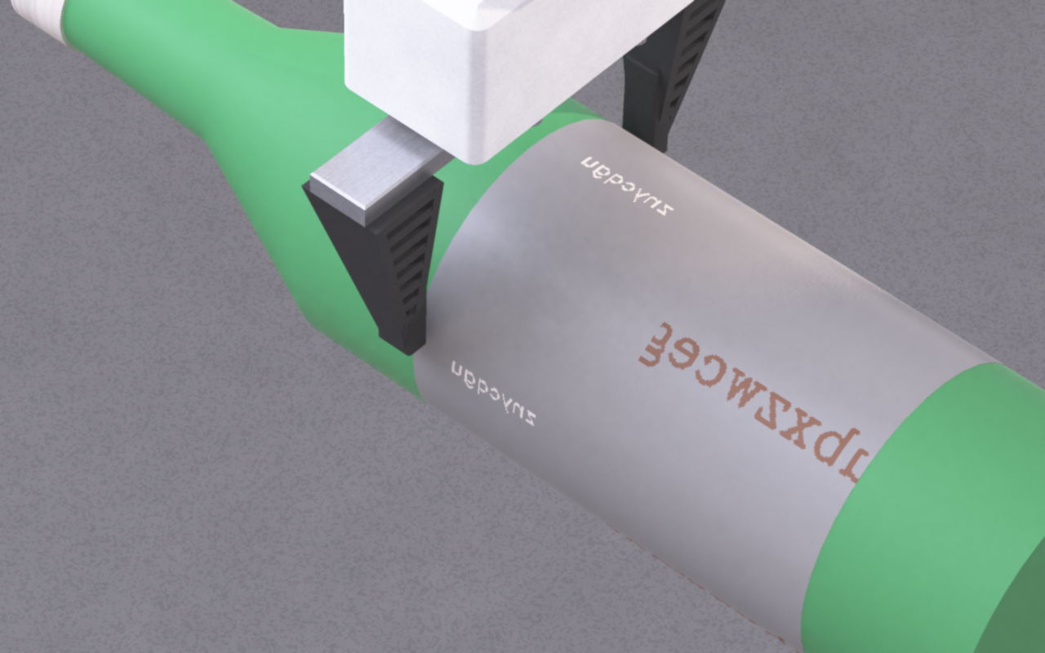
1. From this vantage point, how far off is the spot at column 847, row 264? Use centimeters. No need to be exact. Answer in a sentence.
The camera sees the spot at column 847, row 264 at a depth of 260 cm.
2. How far apart, point to point, are the spot at column 741, row 20 and the spot at column 575, row 538? Use centimeters. No need to be exact. Reply in plain English.
Straight-line distance, the spot at column 741, row 20 to the spot at column 575, row 538: 44 cm.
3. Could you check which is nearer to the camera, the spot at column 1026, row 485 or the spot at column 902, row 89? Answer in a sentence.
Measured from the camera, the closer of the spot at column 1026, row 485 and the spot at column 902, row 89 is the spot at column 1026, row 485.
4. How much more depth does the spot at column 741, row 20 have than the spot at column 966, row 475? Use centimeters. No need to be exact. Answer in a sentence.
Relative to the spot at column 966, row 475, the spot at column 741, row 20 is further back by 183 cm.
5. How far back from the lens is the spot at column 984, row 533? Use centimeters. No need to be exact. Answer in a sentence.
From where the picture was taken, the spot at column 984, row 533 is about 90 cm away.
6. What's the distance to the spot at column 575, row 538 from the camera position? Use centimeters. No need to be exact. Answer in a sentence.
The picture puts the spot at column 575, row 538 at a depth of 245 cm.
